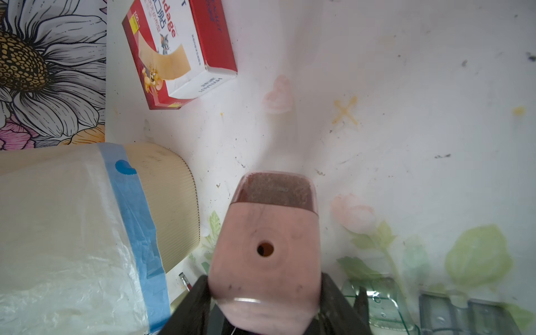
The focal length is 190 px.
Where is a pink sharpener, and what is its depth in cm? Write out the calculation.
Position in the image: (265, 267)
Edge pixels: (214, 253), (319, 253)
Size in the image = 319 − 214 = 105 px
Physical size ≈ 4.9 cm
Depth = focal length × physical size / size in the image = 190 × 4.9 / 105 = 8.9 cm
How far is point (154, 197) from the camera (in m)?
0.260
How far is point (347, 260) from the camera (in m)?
0.200
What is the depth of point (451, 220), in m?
0.141
